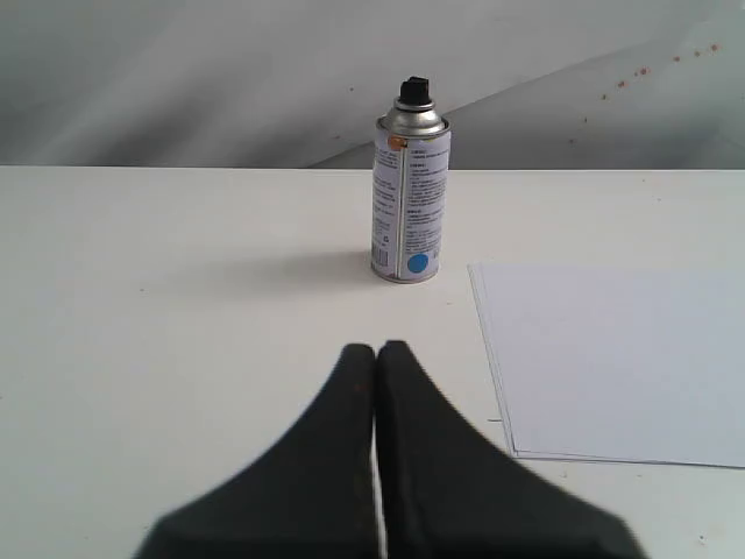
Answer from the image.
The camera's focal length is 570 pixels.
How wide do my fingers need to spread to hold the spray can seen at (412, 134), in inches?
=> 2.2 in, roughly.
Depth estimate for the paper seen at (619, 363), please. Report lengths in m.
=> It's about 0.399 m away.
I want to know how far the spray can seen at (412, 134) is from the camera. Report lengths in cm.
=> 41.6 cm, roughly.
